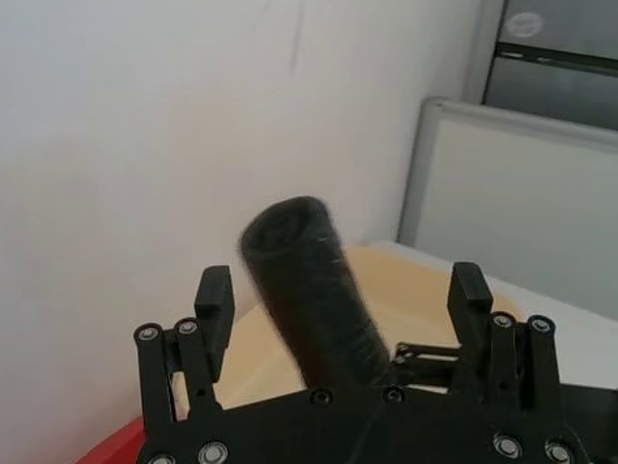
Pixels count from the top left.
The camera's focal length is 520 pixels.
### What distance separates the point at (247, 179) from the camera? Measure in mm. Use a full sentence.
The camera's distance to the point at (247, 179) comes out to 543 mm.

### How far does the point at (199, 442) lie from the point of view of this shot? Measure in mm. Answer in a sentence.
The point at (199, 442) lies at roughly 113 mm from the camera.

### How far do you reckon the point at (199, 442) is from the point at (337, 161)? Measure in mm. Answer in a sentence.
The distance separating the point at (199, 442) and the point at (337, 161) is roughly 626 mm.

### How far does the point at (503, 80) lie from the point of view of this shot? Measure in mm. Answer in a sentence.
The camera is separated from the point at (503, 80) by 1143 mm.

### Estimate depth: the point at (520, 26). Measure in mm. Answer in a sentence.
The distance from the camera to the point at (520, 26) is 1100 mm.

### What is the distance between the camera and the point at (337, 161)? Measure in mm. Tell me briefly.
The depth at the point at (337, 161) is 719 mm.

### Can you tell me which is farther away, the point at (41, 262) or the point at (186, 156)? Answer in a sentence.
Between the point at (41, 262) and the point at (186, 156), the one lying at greater depth is the point at (186, 156).

